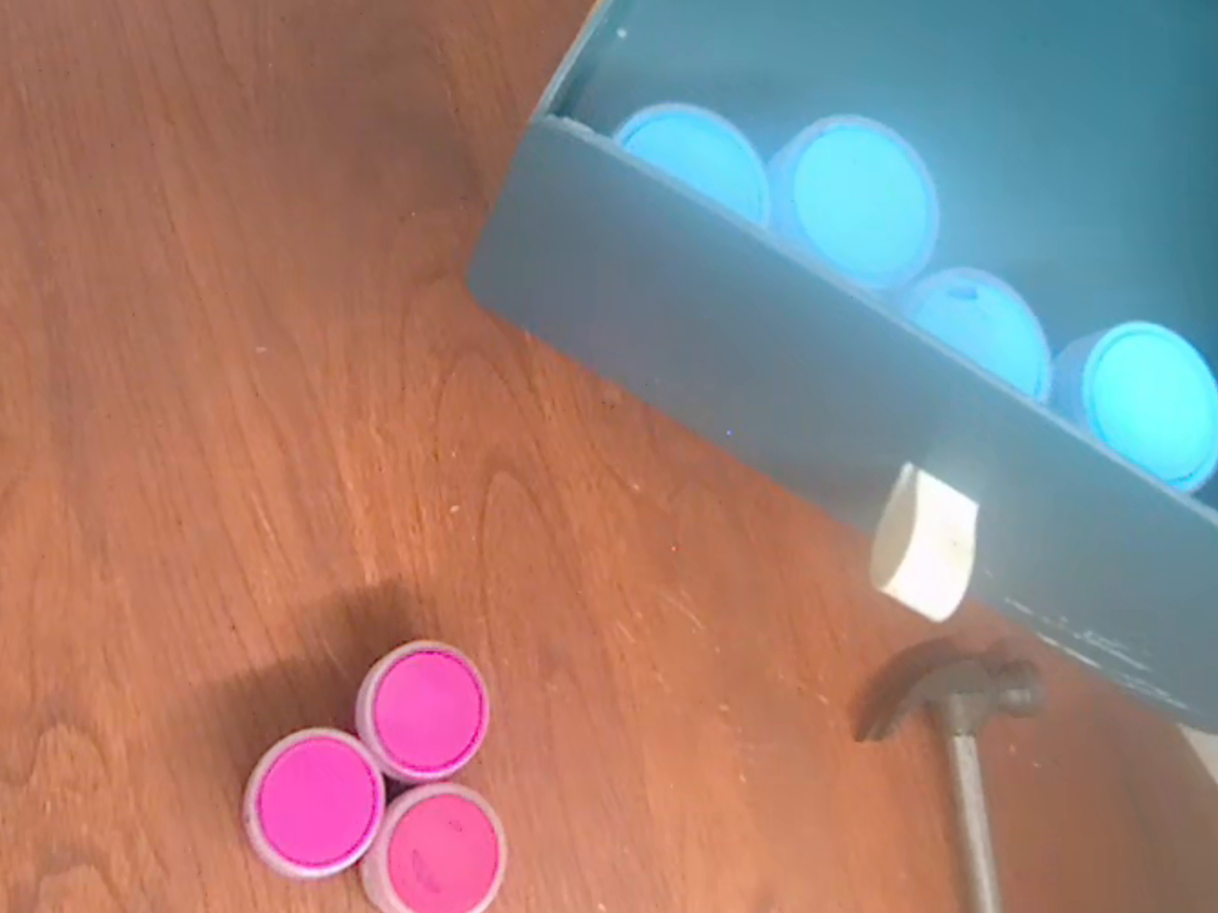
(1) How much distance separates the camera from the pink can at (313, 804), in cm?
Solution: 30.3 centimetres.
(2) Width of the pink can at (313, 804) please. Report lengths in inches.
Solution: 1.3 inches.
